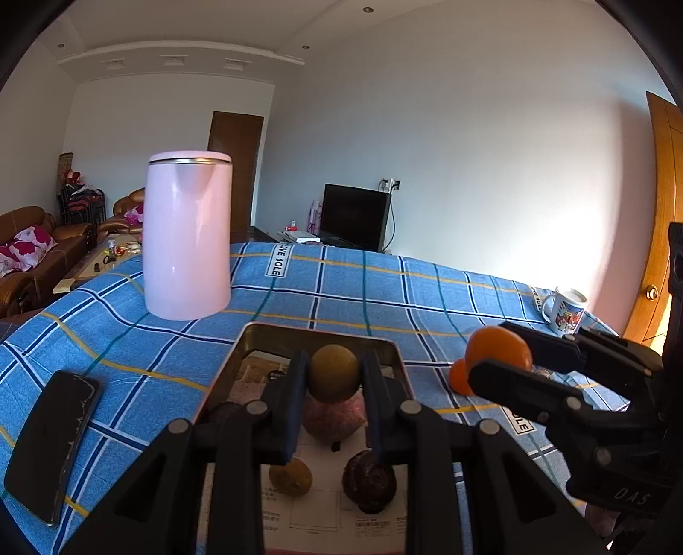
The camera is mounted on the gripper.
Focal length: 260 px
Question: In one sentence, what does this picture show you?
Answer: It shows a black gripper holding a round brownish item over a tray of similar round items on a table with a blue plaid cloth, in a living room.

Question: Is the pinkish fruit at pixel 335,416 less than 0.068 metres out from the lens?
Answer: No.

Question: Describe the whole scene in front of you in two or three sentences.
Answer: A table covered with a blue plaid cloth holds a tall pink container, a black phone, a mug, some orange round items and a tray with several round fruit-like items. My black gripper is holding a brownish round item above the tray, and another black gripper is at the right. Behind the table is a room with white walls, brown sofas, a black television and wooden doors.

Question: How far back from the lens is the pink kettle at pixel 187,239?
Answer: Its depth is about 0.277 metres.

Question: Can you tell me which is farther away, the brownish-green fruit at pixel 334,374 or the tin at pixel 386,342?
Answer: That's the tin.

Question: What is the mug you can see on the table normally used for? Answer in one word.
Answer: Drinking

